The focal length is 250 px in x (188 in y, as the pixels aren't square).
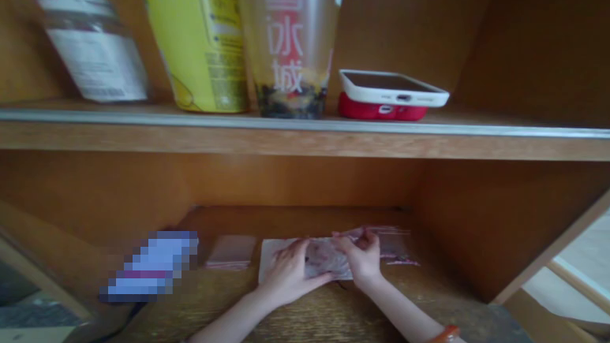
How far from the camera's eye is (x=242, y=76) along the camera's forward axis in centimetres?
24.4

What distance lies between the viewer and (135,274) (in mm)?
369

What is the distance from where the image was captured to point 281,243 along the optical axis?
491 mm

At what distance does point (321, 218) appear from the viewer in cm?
57.5

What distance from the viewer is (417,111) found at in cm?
25.0

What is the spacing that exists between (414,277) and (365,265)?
13.2 cm

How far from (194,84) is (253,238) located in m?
0.389

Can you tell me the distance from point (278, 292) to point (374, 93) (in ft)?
1.113

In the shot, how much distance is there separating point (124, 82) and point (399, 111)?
261 mm

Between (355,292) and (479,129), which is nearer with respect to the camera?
(479,129)

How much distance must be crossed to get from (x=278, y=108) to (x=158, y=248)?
367 mm

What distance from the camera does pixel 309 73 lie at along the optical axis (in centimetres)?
20.8

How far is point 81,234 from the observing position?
1.088ft

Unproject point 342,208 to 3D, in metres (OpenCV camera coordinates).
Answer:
(0.095, 0.126, 0.612)

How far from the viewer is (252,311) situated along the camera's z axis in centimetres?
30.2

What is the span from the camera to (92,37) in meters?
0.256

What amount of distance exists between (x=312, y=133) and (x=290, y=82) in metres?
0.056

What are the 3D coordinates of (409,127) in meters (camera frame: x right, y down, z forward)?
(0.078, -0.042, 0.191)

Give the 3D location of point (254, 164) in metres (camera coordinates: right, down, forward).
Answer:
(-0.115, -0.016, 0.617)
